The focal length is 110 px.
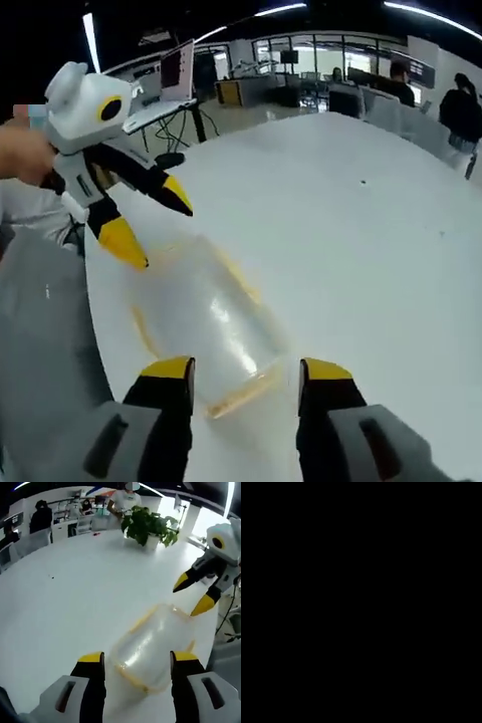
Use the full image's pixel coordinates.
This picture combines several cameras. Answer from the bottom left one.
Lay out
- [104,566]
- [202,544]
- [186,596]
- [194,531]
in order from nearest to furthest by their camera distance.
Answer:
[186,596], [104,566], [202,544], [194,531]

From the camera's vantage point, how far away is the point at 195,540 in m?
2.481

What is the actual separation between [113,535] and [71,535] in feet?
6.877

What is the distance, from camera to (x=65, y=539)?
732mm

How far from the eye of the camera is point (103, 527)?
2291 mm

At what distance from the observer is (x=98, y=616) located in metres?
0.273

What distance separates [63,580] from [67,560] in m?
0.173

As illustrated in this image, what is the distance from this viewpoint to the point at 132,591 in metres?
0.346

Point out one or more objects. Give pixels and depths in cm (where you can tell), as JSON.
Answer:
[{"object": "potted plant", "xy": [150, 524], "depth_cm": 46.1}, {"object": "clear plastic container", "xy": [148, 645]}, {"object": "white table", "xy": [70, 592], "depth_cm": 32.0}]

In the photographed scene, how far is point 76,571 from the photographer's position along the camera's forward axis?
15.79 inches

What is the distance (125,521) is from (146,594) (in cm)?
47.7

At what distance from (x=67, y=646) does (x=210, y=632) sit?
419 millimetres

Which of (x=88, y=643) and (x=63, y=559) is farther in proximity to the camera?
(x=63, y=559)

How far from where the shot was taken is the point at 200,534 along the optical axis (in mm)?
3171

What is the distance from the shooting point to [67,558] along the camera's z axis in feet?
1.556

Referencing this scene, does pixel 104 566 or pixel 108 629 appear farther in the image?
pixel 104 566

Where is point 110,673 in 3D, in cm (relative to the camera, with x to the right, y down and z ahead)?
(-2.6, 14.2, 18.3)

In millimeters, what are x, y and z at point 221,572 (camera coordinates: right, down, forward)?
(192, -60, 130)
